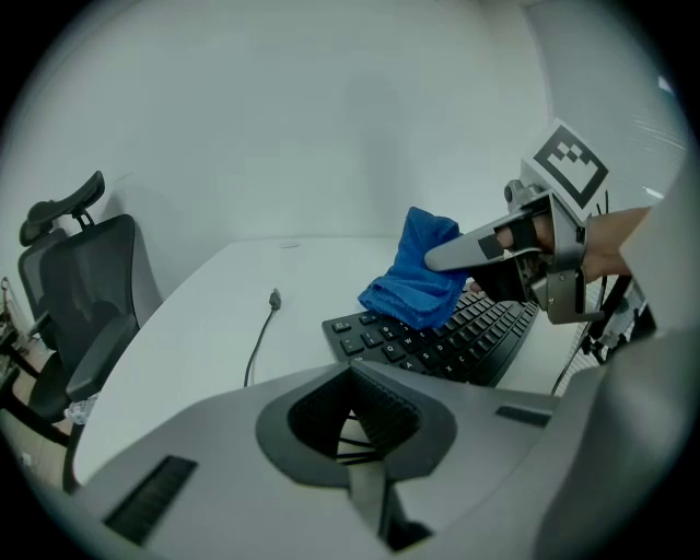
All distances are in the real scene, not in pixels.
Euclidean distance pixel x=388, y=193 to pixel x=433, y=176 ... 8.5 inches
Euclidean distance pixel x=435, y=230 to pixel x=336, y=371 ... 5.7 inches
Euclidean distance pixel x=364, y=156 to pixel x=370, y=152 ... 1.0 inches
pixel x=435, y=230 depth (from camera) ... 5.7 inches
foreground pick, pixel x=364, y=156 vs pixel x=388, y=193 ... Pixel x=364, y=156
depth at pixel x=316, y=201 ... 19.5 inches
